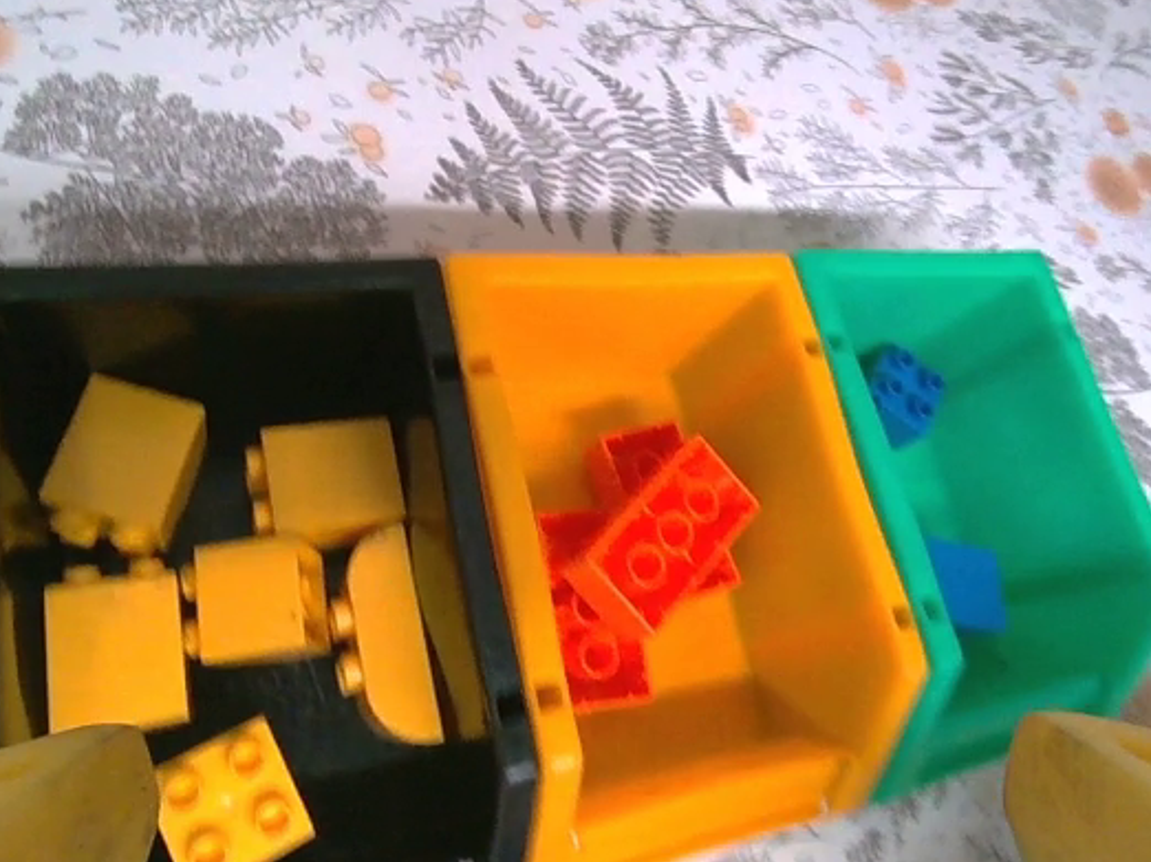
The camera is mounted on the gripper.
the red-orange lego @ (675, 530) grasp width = 3.4 cm
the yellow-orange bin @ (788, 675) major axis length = 18.0 cm
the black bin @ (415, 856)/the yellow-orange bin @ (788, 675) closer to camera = The black bin
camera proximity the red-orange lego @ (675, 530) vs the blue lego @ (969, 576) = The red-orange lego
